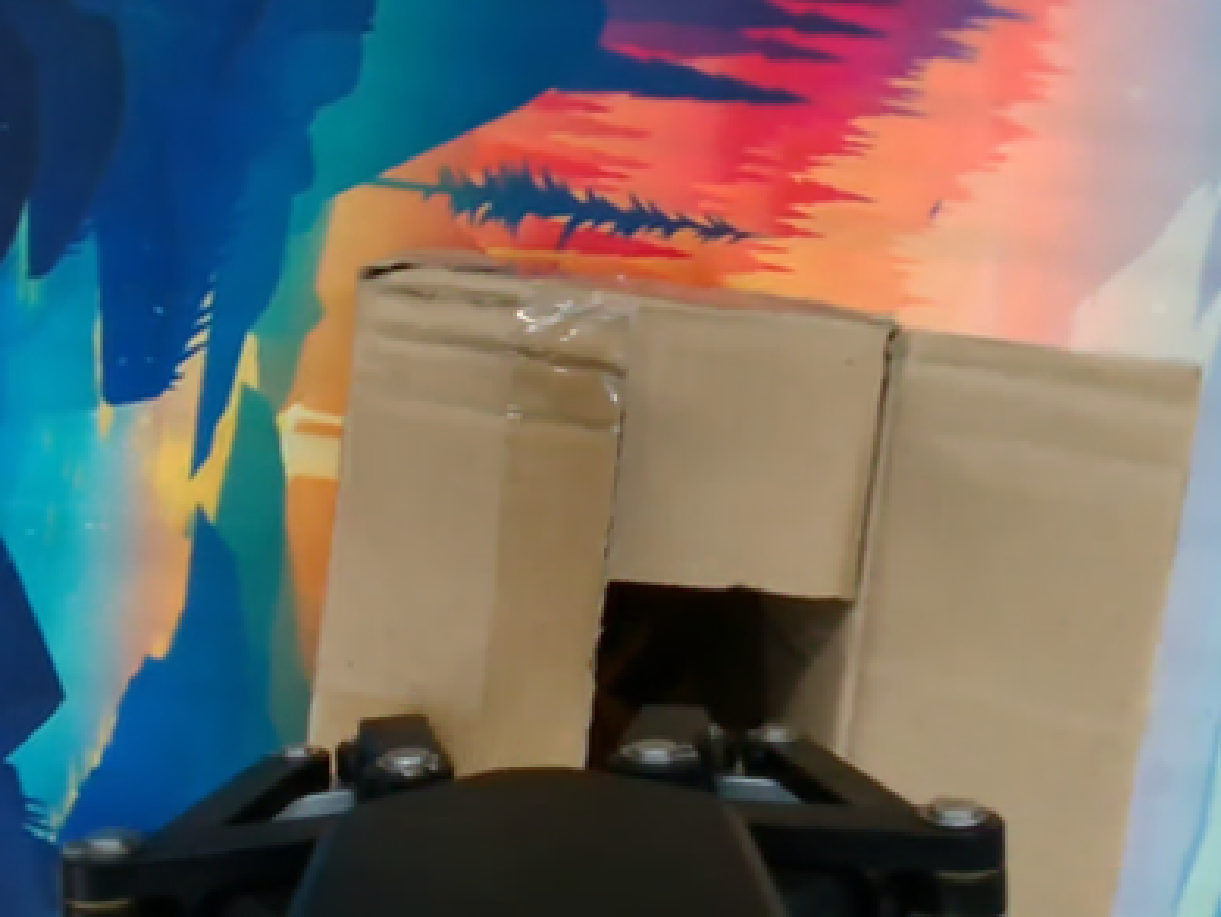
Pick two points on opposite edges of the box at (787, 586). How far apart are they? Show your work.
Actual size ≈ 15.7 cm
Endpoints: (339, 513), (1152, 647)
Size in pixels = √((1152 − 339)² + (647 − 513)²) = 824 px
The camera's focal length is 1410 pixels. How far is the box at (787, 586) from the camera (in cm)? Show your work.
Distance from the camera = focal length × actual size ÷ size in pixels = 1410 × 15.7 ÷ 824 = 26.9 cm
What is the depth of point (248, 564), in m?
0.420
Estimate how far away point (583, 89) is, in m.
0.411
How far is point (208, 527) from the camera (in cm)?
41.8
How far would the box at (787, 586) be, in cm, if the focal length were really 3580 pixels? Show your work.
Distance from the camera = focal length × actual size ÷ size in pixels = 3580 × 15.7 ÷ 824 = 68.2 cm
